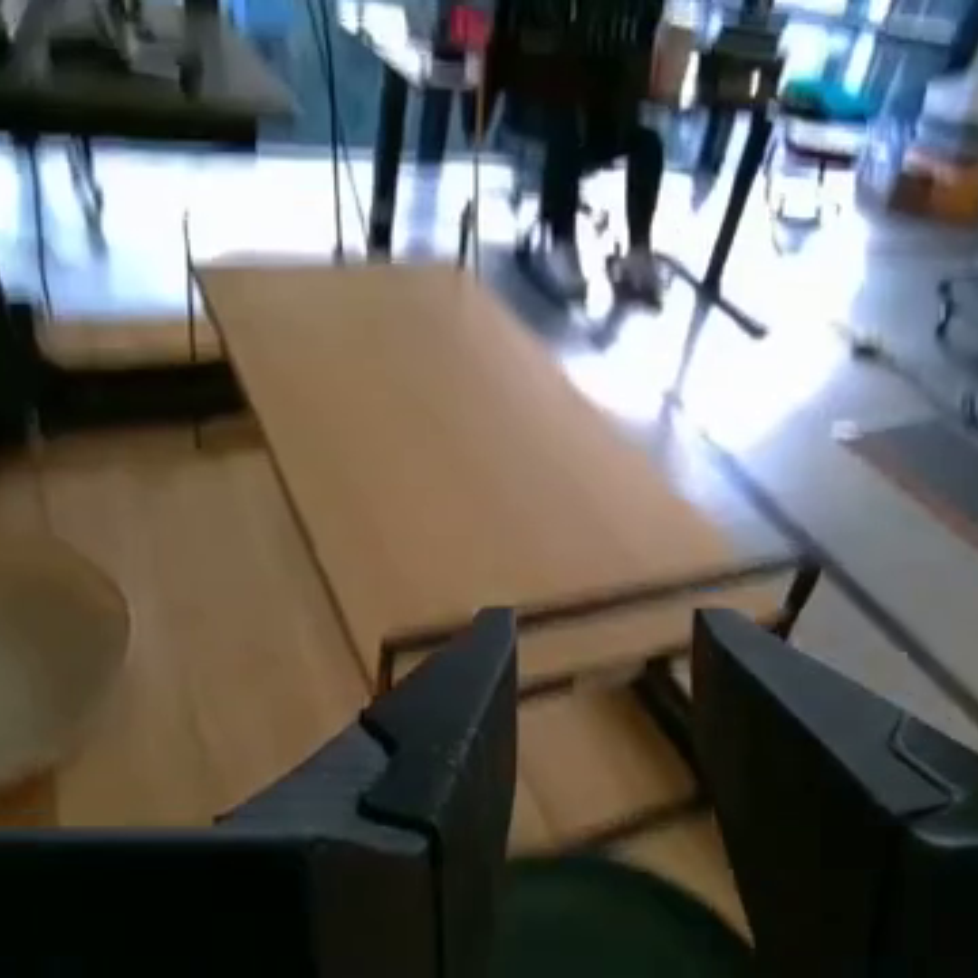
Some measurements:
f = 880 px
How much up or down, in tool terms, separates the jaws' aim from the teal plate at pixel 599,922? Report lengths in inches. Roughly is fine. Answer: Down: 11 inches.
